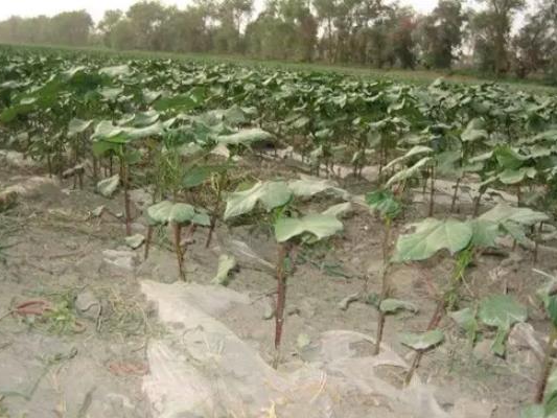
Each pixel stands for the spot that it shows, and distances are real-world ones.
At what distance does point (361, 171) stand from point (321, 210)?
1.15m

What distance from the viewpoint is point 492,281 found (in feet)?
10.1

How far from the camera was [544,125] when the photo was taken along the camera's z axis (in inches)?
196

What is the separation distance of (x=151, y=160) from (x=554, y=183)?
2950 millimetres

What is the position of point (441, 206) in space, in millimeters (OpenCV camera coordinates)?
(1211, -19, 4369)

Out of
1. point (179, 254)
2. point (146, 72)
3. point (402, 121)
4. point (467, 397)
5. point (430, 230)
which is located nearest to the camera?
point (430, 230)

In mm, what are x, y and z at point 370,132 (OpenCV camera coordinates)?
(753, -629, 4827)

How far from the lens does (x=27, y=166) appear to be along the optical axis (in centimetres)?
440

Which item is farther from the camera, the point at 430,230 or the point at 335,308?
the point at 335,308

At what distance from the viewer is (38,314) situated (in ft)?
7.17

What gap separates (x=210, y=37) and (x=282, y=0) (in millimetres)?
13618

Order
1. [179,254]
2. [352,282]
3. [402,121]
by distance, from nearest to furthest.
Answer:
[179,254] < [352,282] < [402,121]

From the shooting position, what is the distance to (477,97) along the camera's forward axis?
5719 mm

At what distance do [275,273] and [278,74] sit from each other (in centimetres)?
650

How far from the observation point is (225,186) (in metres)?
4.35

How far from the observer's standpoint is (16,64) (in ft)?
19.9

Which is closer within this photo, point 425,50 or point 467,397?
point 467,397

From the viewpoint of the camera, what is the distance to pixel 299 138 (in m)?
6.94

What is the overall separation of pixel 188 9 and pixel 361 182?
239 ft

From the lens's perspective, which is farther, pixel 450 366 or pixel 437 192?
pixel 437 192

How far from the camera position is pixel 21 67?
5.84m

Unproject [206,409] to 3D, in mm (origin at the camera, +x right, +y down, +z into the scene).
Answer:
(-216, 600, 1777)

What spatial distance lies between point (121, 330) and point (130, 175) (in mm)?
2211
